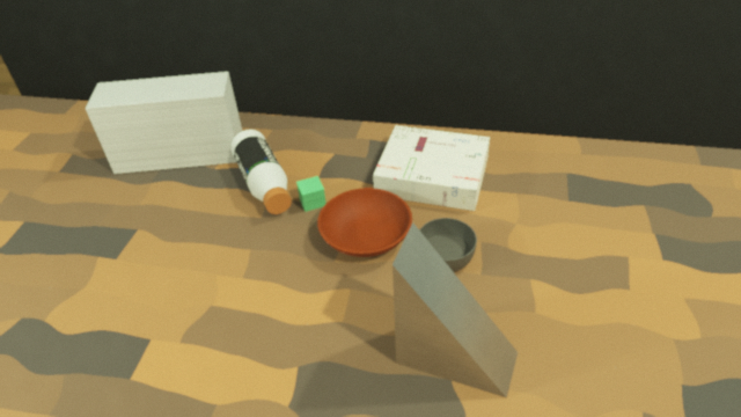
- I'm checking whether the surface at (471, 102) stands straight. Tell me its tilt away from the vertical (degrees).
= 0
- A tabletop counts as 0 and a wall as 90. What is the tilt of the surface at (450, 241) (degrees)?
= 1
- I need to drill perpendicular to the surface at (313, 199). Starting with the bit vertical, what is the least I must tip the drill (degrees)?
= 90
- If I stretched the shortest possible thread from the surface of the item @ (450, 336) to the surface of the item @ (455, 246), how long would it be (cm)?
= 6
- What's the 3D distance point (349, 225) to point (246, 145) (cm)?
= 17
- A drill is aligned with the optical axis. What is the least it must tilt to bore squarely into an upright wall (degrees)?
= 42
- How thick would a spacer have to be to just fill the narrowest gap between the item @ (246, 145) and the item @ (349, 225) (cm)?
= 4
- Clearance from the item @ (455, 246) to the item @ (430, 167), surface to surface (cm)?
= 5
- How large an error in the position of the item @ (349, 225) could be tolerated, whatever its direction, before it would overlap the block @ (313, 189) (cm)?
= 2
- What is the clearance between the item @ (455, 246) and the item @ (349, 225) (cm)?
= 1
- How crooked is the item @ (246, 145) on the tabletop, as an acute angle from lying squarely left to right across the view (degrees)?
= 65
